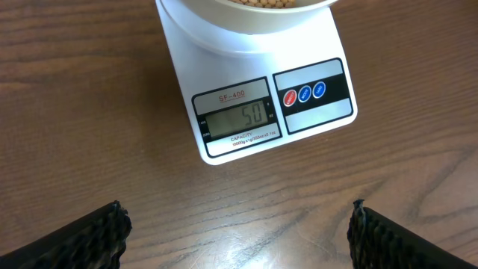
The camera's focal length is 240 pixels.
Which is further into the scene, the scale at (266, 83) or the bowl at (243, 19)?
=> The scale.
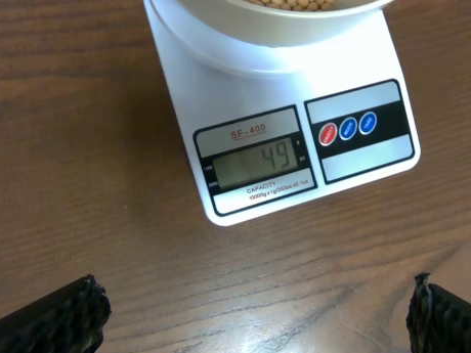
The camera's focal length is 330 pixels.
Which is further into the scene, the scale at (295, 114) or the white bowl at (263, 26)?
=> The scale.
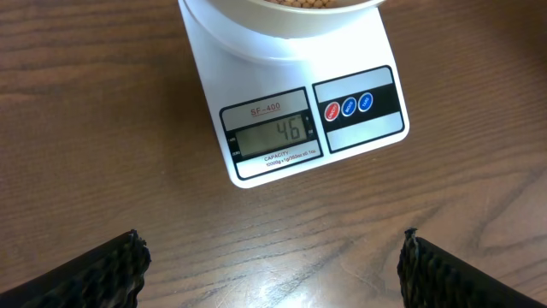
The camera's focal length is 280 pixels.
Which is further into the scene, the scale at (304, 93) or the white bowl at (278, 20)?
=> The scale.
